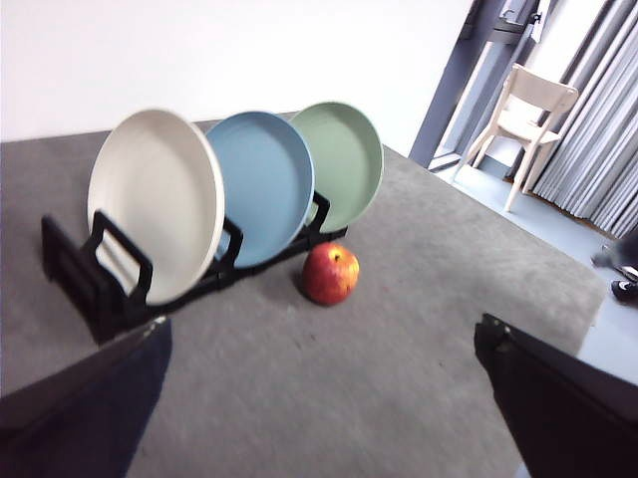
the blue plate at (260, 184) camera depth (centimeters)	58.8
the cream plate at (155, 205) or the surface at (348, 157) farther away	surface at (348, 157)
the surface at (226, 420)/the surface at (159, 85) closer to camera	surface at (226, 420)
